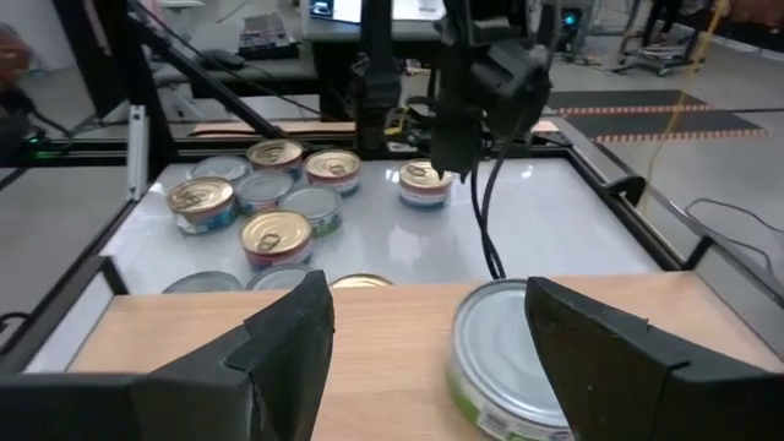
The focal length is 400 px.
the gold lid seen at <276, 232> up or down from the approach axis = down
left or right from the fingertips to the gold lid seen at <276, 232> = left
